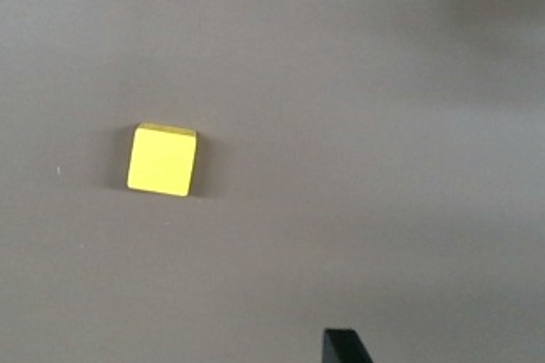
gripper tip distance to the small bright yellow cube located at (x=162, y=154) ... 365 mm
